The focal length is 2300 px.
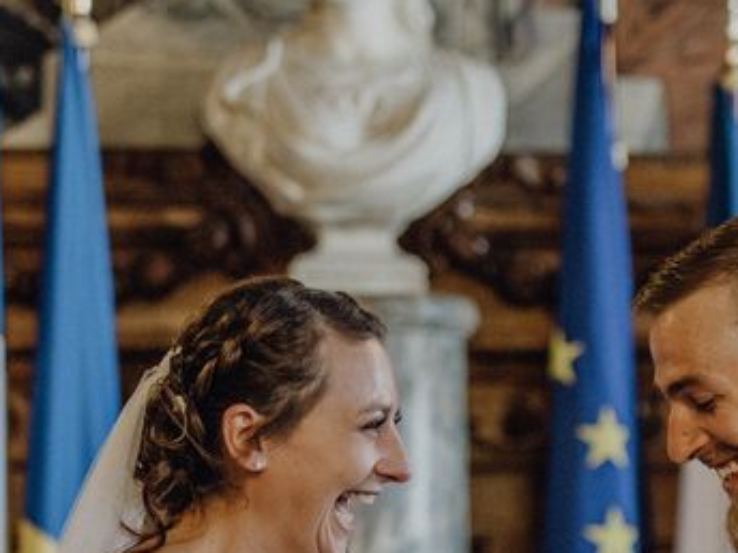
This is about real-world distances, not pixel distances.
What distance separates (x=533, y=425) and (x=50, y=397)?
1.52 m

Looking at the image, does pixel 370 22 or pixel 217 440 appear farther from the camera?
pixel 370 22

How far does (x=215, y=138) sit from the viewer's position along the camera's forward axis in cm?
647

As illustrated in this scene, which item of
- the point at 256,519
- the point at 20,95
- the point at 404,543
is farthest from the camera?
the point at 20,95

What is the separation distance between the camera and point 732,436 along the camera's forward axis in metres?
2.80

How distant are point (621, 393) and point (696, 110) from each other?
1.18 metres

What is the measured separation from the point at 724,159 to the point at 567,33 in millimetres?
921

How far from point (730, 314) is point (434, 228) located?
4070mm

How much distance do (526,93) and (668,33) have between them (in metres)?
0.50

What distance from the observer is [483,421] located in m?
6.90

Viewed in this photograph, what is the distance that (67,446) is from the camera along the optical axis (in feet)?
20.2

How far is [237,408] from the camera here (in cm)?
300

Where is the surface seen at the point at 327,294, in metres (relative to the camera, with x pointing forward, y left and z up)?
(3.07, 0.06, -0.02)

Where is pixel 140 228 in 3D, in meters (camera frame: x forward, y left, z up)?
(6.95, 0.68, 0.14)

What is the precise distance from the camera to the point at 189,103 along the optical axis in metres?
7.08

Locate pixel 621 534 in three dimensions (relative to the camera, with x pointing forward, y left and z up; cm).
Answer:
(629, -69, -71)

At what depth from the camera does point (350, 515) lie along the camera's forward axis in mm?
3102

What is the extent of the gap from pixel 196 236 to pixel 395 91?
0.89 meters

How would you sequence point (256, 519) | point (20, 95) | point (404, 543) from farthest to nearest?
1. point (20, 95)
2. point (404, 543)
3. point (256, 519)

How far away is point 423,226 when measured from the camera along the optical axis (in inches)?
270

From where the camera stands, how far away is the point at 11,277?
6866 mm

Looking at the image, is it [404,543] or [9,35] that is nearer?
[404,543]

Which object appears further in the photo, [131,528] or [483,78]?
[483,78]
